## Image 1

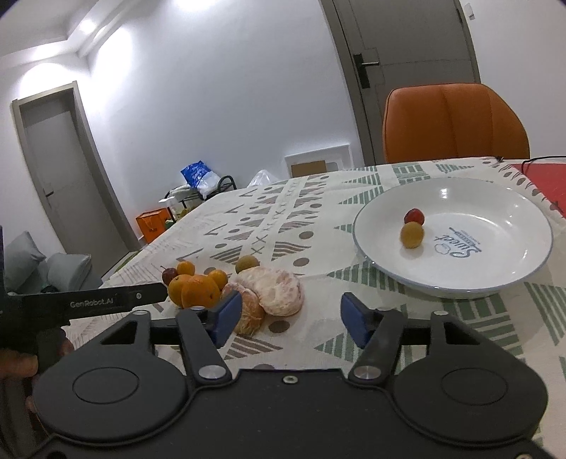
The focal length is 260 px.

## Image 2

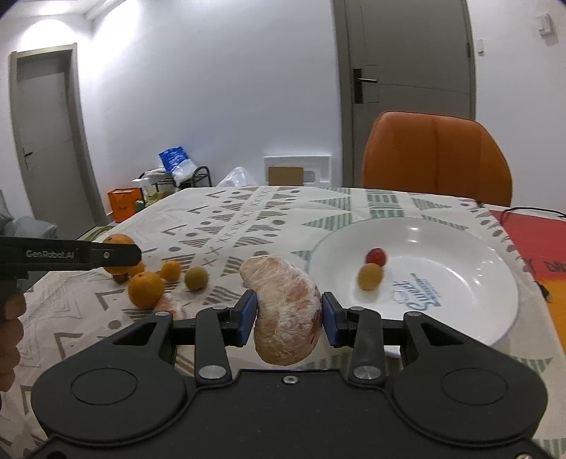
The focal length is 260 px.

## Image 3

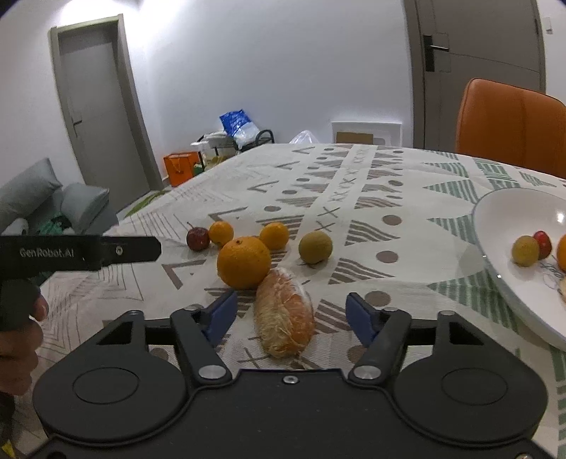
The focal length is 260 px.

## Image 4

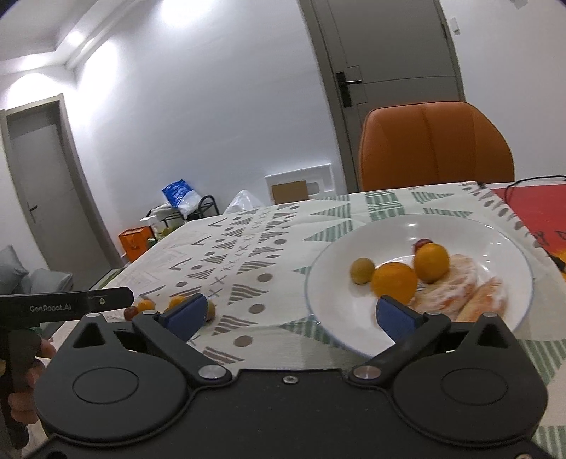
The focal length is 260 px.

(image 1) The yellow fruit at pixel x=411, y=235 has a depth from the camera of 24.4 cm.
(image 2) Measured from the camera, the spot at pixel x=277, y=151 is 173.7 cm away.
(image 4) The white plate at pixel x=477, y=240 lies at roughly 22.4 cm from the camera.
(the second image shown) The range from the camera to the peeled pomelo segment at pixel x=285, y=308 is 12.3 cm.
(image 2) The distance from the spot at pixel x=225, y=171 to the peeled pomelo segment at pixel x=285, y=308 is 191.2 cm.
